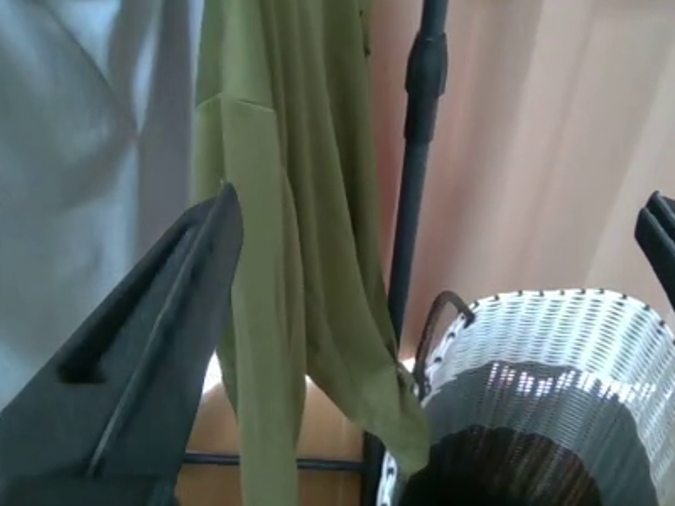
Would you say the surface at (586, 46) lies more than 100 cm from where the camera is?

nope

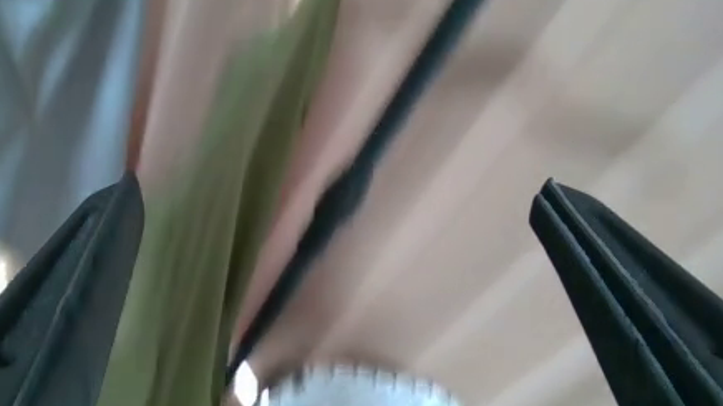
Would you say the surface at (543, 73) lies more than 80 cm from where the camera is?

nope

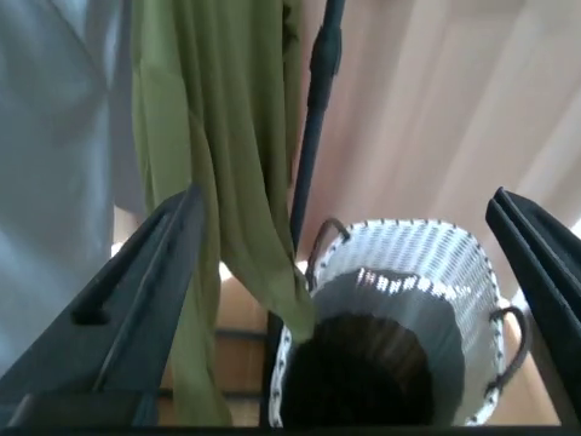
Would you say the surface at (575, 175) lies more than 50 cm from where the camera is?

yep

